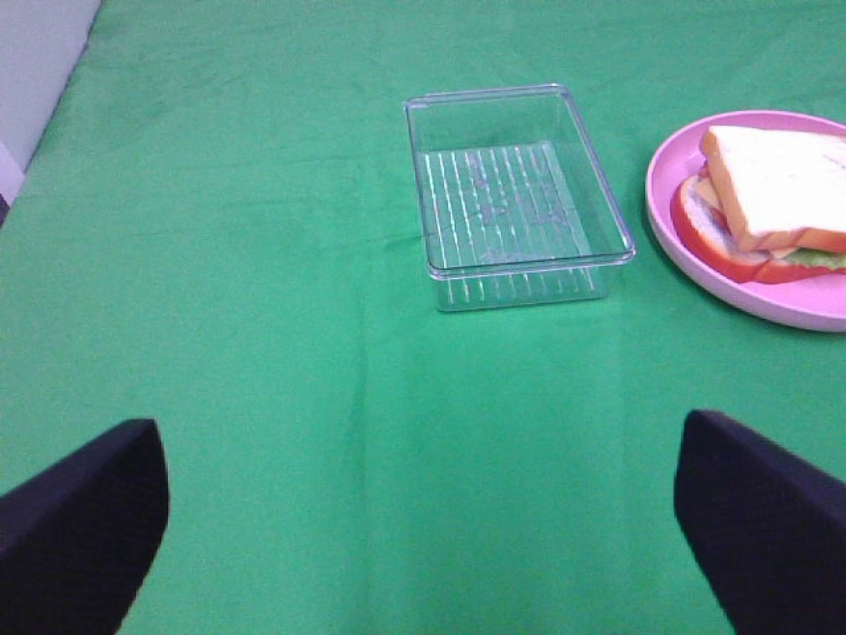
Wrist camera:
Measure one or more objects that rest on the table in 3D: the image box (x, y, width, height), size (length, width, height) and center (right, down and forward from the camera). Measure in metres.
- clear plastic container: [404, 85, 230, 226]; [0.189, 0.131, 0.048]; [0.062, -0.093, 0.484] m

